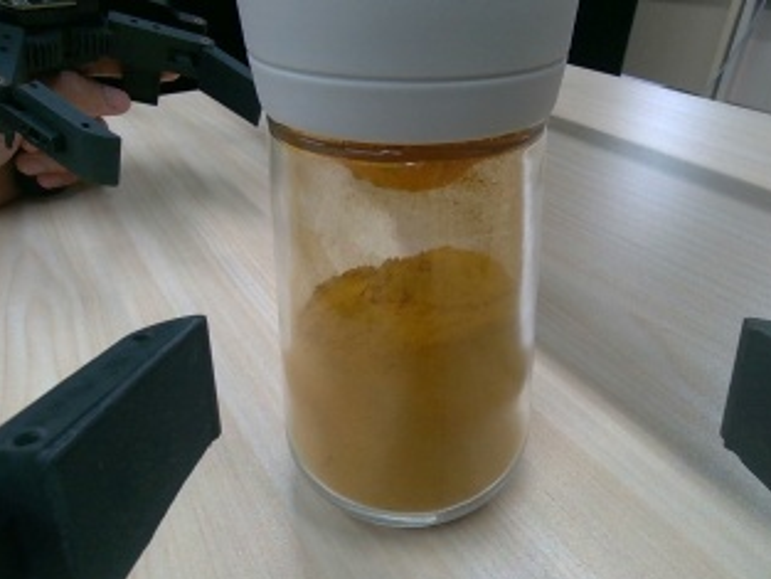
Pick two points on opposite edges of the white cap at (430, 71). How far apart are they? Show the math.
Physical span ≈ 6.2 cm
Opposite edges: (252, 71), (562, 71)
Span in the image = 562 − 252 = 310 px
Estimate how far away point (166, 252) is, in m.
0.279
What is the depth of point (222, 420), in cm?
18.8
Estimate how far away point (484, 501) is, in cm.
15.7
